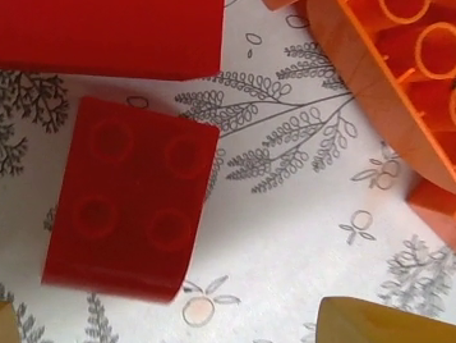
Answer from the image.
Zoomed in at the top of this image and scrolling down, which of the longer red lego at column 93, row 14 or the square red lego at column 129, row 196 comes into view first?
The longer red lego.
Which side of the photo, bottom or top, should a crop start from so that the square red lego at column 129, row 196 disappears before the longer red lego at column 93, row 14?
Bottom.
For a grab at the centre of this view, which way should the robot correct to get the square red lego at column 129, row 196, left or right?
Left.
